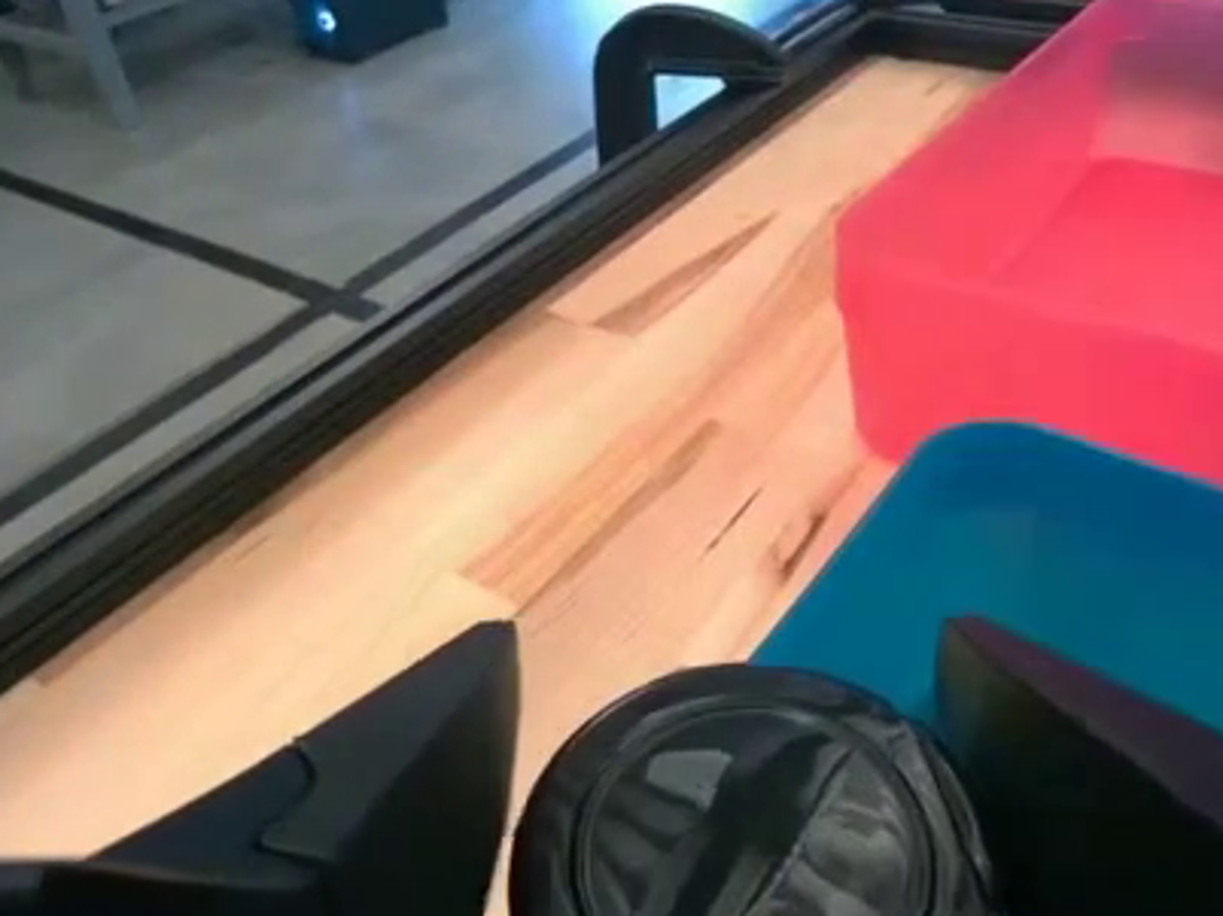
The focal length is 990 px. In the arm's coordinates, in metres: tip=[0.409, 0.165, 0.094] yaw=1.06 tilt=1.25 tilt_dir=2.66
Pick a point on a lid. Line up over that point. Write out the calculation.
Lid: at (746, 862)
Going straight down, the gripper lands: below the picture
Error right in the picture: about -0.001 m
Error up in the picture: about -0.027 m (measured in the arm's xy plane; from this camera angle, the point appears above the landing spot)
Picture right, in the arm's axes = (cos(yaw), sin(yaw)) = (cos(1.06), sin(1.06)) = (0.489, 0.872)
Picture up, in the arm's axes = (-sin(yaw), cos(yaw)) = (-0.872, 0.489)
Move = error right * picture right + error up * picture up = -0.001 * (0.489, 0.872) + (-0.027) * (-0.872, 0.489) = (0.023, -0.014) m
New position = tip + move = (0.409, 0.165) + (0.023, -0.014) = (0.432, 0.151) m
Distance to move = sqrt(0.023^2 + (-0.014)^2) = 0.027 m
Lined up before moving (within 0.02 m)? 0.027 >= 0.02, so no
